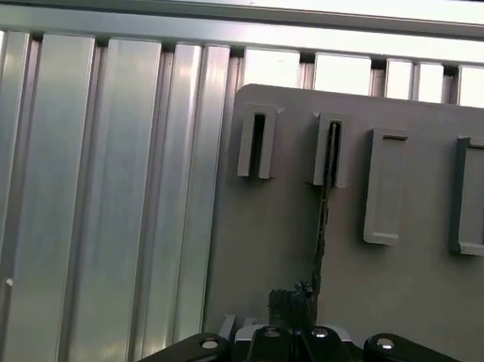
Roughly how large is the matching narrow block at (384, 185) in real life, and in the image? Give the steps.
Real size ≈ 5.7 cm
Endpoints: (379, 244), (390, 129)
Size in pixels = sqrt((390 - 379)^2 + (244 - 129)^2) = 116 px
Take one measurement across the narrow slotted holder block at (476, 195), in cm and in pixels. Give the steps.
Real size ≈ 5.7 cm
Endpoints: (472, 254), (481, 138)
Size in pixels = sqrt((481 - 472)^2 + (254 - 138)^2) = 116 px
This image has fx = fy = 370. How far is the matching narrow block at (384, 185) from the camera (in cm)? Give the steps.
Distance from the camera = focal length * real size / size in pixels = 370 * 5.7 / 116 = 18.2 cm
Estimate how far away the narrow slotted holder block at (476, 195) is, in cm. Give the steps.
Distance from the camera = focal length * real size / size in pixels = 370 * 5.7 / 116 = 18.2 cm
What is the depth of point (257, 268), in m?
0.197
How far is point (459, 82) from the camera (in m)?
0.203
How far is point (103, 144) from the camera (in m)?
0.209
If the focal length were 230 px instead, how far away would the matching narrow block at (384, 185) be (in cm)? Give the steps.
Distance from the camera = focal length * real size / size in pixels = 230 * 5.7 / 116 = 11.3 cm
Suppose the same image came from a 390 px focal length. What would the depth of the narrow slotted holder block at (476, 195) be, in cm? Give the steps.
Distance from the camera = focal length * real size / size in pixels = 390 * 5.7 / 116 = 19.2 cm
